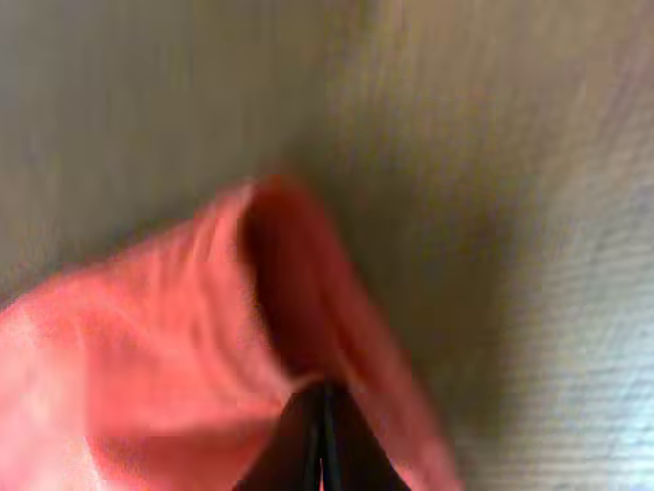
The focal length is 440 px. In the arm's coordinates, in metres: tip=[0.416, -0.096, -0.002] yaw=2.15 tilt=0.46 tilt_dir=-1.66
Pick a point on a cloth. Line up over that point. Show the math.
Cloth: pixel (120, 383)
Where the gripper would land: (329, 393)
Offset right in the picture ≈ -0.061 m
Offset up in the picture ≈ -0.008 m (measured in the arm's xy plane; from this camera angle, the point appears above the landing spot)
Picture right, in the arm's axes = (cos(yaw), sin(yaw)) = (cos(2.15), sin(2.15)) = (-0.547, 0.837)
Picture up, in the arm's axes = (-sin(yaw), cos(yaw)) = (-0.837, -0.547)
Move = offset right × picture right + offset up × picture up = -0.061 × (-0.547, 0.837) + (-0.008) × (-0.837, -0.547) = (0.040, -0.047) m
Target = tip + move = (0.416, -0.096) + (0.040, -0.047) = (0.456, -0.143) m
Length of the move = √(0.040² + (-0.047)²) = 0.062 m
Lined up already (within 0.02 m)? 0.062 ≥ 0.02, so no
